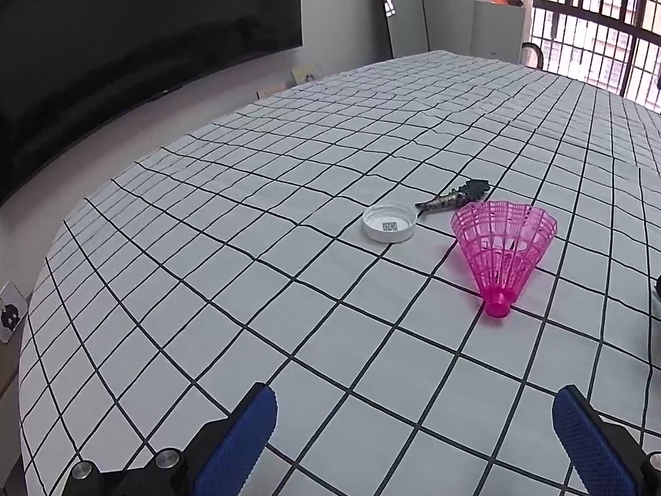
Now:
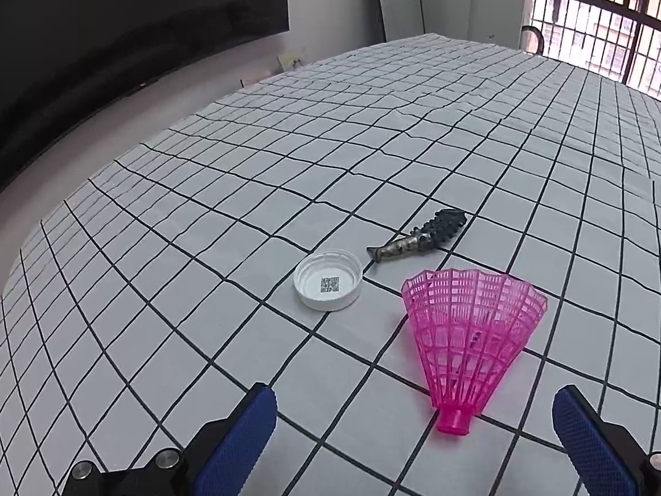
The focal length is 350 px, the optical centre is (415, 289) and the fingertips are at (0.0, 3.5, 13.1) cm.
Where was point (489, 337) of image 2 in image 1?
[519, 243]
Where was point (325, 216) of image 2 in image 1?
[378, 184]
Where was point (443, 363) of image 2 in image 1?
[488, 260]
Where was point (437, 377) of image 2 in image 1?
[484, 270]
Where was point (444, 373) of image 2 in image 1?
[489, 266]
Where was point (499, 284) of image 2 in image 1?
[522, 210]
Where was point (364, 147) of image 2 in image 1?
[399, 139]
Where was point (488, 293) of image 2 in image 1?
[516, 215]
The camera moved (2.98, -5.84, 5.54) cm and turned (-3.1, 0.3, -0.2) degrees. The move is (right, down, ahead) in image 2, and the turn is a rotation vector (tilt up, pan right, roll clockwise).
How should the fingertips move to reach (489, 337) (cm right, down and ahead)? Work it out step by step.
Match in image 1: (519, 243)
Lens distortion: small
Without the rotation = (519, 243) rotated by (3.1, -0.3, 0.2) degrees = (518, 224)
Disparity in y = 224 - 337 = -113 px
Pixels from centre = 224 - 289 = -65 px
Depth = (focal length * move down - pixels from centre * move ahead) / disparity = (350 * (-5.84) - (-65) * 5.54) / (-113) = (-2044 - (-360.1)) / (-113) = -1683.9 / (-113) = 14.9 cm
Right of the camera = (x - centre x) * depth / focal length = (489 - 415) * 14.9 / 350 = 3.2 cm
Down from the camera = (y - centre y) * depth / focal length = (337 - 289) * 14.9 / 350 = 2.0 cm
Offset = (right, down, depth) - fingertips = (3.2, 2.0, 14.9) - (0.0, 3.5, 13.1) = (3.2, -1.5, 1.8) cm
Between the fingers? no
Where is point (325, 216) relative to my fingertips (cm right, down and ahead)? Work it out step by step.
Match in image 1: (378, 184)
Lens distortion: small
Without the rotation = (378, 184) rotated by (3.1, -0.3, 0.2) degrees = (376, 163)
Disparity in y = 163 - 216 = -53 px
Pixels from centre = 163 - 289 = -126 px
Depth = (focal length * move down - pixels from centre * move ahead) / disparity = (350 * (-5.84) - (-126) * 5.54) / (-53) = (-2044 - (-698.04)) / (-53) = -1345.96 / (-53) = 25.4 cm
Right of the camera: about -6.7 cm
Down from the camera: about -5.5 cm
Offset = (right, down, depth) - fingertips = (-6.7, -5.5, 25.4) - (0.0, 3.5, 13.1) = (-6.7, -9.0, 12.3) cm
Between the fingers? no
